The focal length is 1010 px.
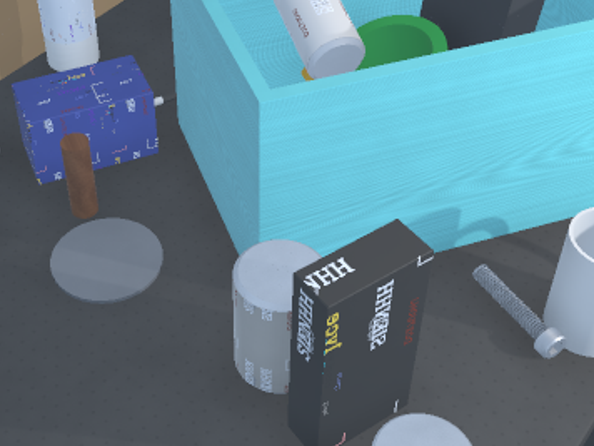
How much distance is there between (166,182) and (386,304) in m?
0.367

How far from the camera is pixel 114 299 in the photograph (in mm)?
891

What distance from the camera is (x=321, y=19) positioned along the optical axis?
0.862m

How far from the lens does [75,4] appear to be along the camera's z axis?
1072mm

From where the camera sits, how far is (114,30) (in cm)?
119.2

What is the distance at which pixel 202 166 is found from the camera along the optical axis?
1.004 meters

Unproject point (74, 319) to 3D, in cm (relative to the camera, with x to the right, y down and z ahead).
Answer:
(-19.5, 8.5, 87.8)

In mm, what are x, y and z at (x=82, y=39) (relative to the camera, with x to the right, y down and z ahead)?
(-238, -204, 1106)

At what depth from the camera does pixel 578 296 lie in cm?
83.3

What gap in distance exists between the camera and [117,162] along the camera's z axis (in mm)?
1022

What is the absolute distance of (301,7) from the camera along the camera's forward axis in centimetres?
87.4

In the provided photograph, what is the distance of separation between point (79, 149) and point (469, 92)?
34.8cm

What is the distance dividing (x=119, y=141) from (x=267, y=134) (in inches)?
10.99
